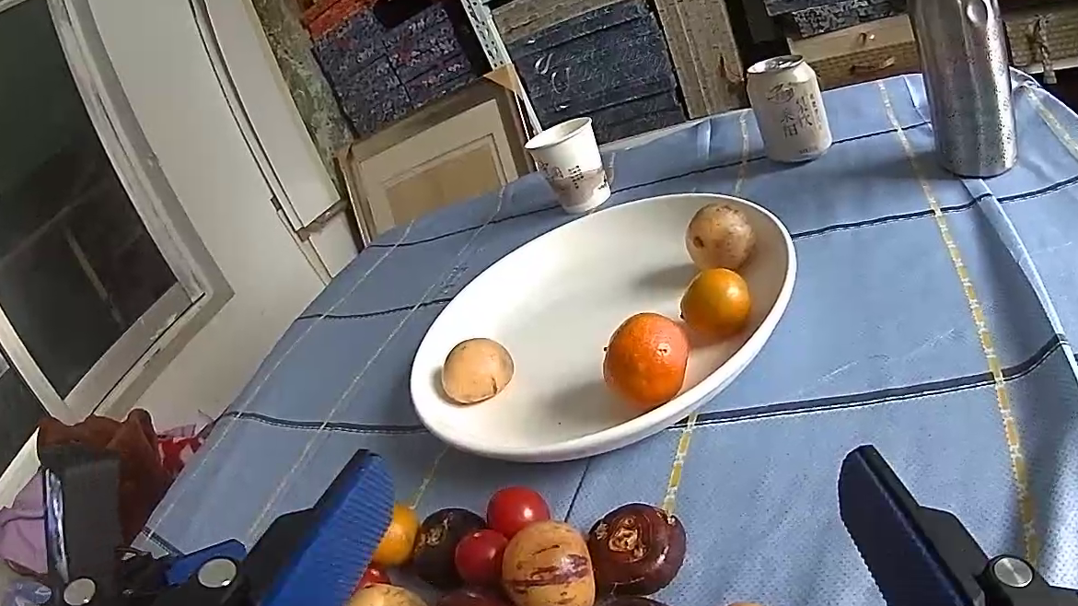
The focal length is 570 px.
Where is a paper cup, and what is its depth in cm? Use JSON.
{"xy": [572, 166], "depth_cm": 55.5}
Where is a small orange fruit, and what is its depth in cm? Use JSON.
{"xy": [714, 301], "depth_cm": 30.1}
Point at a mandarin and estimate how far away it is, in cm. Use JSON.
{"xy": [645, 356], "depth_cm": 26.8}
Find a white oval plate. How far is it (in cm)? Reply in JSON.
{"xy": [524, 304], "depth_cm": 43.4}
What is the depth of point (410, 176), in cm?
151.0
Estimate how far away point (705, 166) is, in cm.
56.3
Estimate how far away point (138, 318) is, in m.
1.06
